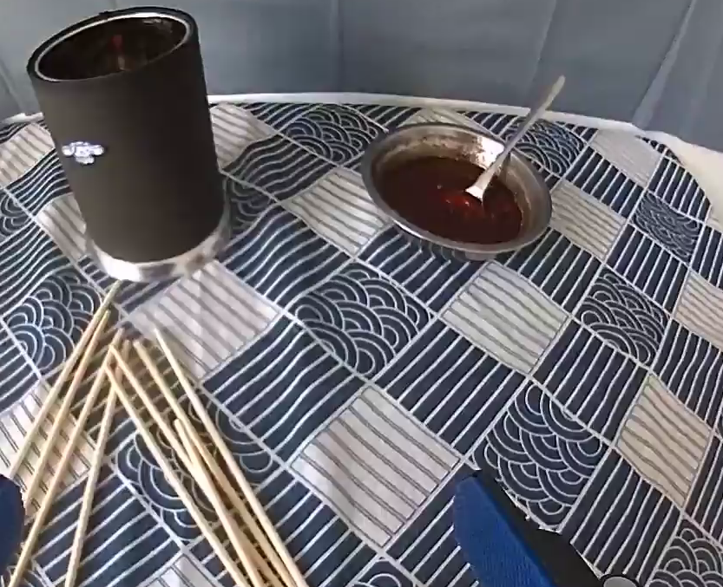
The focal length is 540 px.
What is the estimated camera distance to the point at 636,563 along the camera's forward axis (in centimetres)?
26.8

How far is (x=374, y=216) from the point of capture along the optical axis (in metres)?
0.414

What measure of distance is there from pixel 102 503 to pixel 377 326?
0.204 m

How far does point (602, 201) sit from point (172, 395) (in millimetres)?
408

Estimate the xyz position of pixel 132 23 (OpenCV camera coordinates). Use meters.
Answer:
(-0.142, -0.185, 0.301)

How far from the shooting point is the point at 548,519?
28.3 centimetres

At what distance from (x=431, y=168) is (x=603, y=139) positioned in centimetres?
24.1

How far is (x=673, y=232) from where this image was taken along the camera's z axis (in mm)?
454

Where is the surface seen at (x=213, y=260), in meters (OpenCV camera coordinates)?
(-0.105, -0.024, 0.373)

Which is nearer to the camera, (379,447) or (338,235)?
(379,447)

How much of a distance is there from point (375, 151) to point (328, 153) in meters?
0.072

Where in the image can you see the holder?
(134, 159)

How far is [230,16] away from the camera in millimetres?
427

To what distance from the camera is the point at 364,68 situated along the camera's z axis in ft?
1.593

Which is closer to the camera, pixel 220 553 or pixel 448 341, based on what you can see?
pixel 220 553

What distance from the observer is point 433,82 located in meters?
0.502

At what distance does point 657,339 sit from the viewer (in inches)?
14.66

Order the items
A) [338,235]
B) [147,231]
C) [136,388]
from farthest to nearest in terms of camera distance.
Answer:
[338,235] > [147,231] > [136,388]
